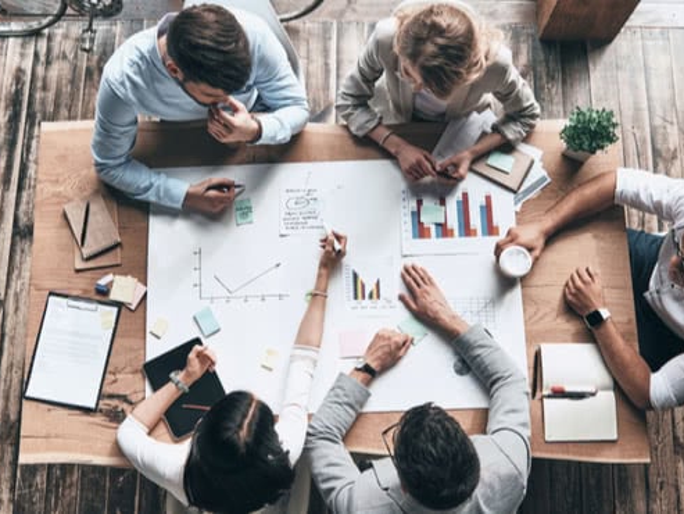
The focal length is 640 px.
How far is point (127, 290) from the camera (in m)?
1.722
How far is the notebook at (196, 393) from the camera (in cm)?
169.3
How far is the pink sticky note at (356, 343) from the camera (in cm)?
171.8
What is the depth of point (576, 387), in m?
1.670
